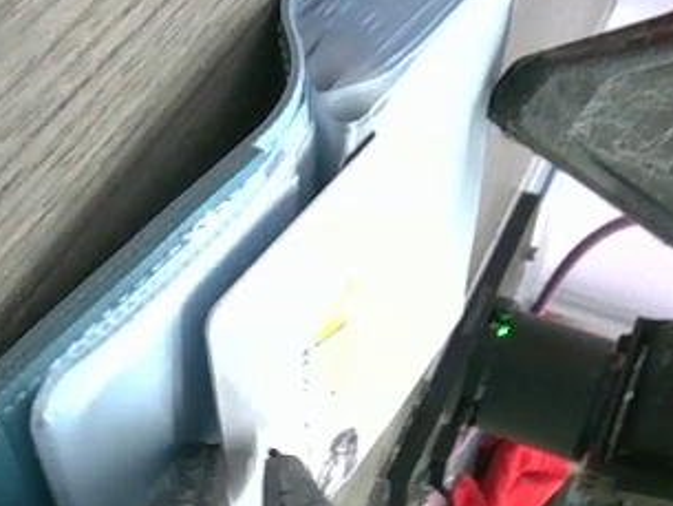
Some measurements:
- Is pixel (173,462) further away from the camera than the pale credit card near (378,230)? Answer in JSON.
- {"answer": false}
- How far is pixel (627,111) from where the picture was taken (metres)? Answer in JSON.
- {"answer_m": 0.188}
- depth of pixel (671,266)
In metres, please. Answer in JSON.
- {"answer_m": 0.762}
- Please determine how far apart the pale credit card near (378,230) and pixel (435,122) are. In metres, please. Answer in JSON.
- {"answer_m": 0.022}
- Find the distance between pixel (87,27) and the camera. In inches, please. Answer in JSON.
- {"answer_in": 4.0}
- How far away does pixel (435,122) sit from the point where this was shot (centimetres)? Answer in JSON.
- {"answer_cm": 16.7}
